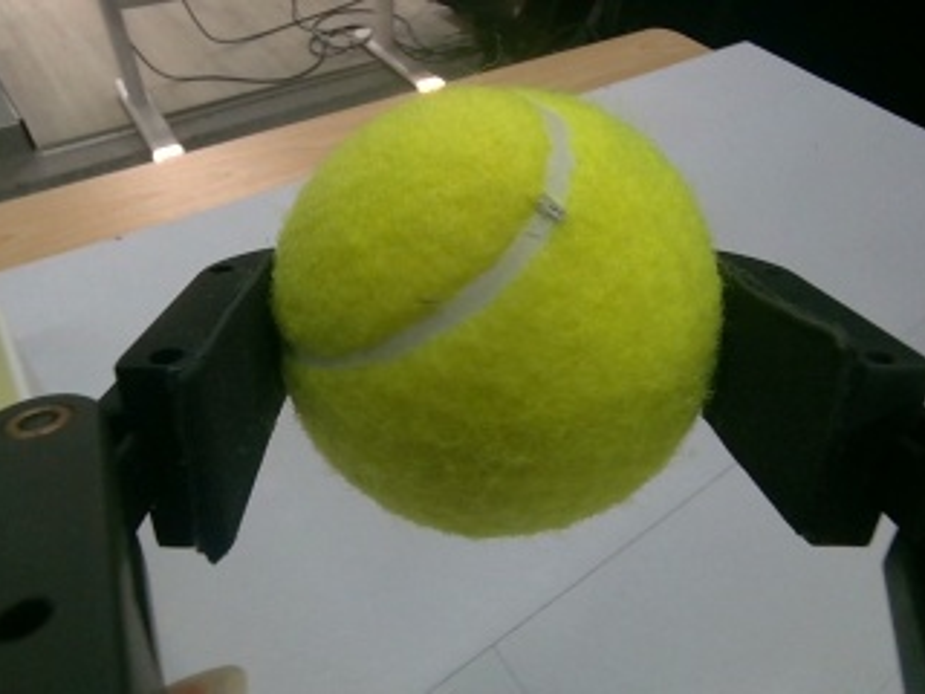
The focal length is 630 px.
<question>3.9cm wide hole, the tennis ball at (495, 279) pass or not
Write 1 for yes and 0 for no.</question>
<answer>0</answer>
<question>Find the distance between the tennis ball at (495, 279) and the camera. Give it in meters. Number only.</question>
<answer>0.077</answer>
